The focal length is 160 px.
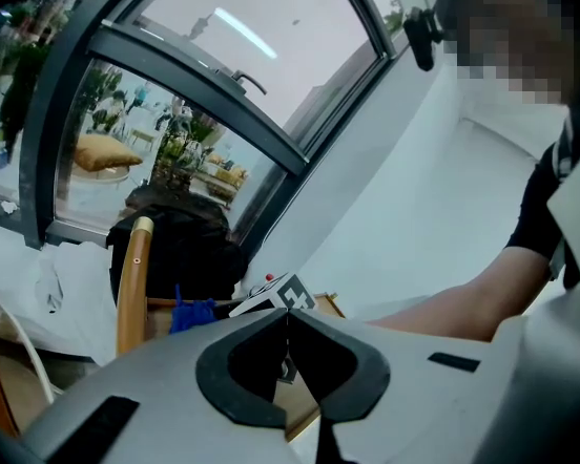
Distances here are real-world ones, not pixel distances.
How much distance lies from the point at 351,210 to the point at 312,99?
1.565 ft

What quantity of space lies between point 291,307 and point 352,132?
27.74 inches

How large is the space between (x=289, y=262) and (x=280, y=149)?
447 millimetres

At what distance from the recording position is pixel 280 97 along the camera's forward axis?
1.532 ft

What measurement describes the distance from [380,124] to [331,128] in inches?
8.03

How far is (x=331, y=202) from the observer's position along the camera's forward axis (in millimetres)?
584

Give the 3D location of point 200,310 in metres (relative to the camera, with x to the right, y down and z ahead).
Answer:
(-0.149, 0.132, 0.226)

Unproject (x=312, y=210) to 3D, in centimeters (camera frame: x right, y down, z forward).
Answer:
(9.0, -8.6, 62.6)

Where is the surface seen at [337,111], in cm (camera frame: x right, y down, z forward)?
(21.1, -51.8, 57.9)

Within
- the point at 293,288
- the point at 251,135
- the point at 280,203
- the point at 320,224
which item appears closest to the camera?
the point at 293,288

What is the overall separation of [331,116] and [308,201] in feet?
1.283

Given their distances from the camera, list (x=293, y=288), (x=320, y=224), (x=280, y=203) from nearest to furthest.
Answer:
1. (x=293, y=288)
2. (x=320, y=224)
3. (x=280, y=203)

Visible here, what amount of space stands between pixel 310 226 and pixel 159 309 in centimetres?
53.4

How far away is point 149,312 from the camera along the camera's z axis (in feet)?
0.626

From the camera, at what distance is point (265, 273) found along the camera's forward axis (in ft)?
2.305

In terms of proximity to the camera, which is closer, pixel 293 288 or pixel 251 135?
pixel 293 288

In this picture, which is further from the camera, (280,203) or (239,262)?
(280,203)

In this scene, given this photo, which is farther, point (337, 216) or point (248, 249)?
point (248, 249)

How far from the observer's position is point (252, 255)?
0.767m

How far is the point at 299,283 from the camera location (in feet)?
0.659

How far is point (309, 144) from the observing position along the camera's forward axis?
62.4 centimetres

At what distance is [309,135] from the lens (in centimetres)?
62.4

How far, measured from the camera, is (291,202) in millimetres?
693
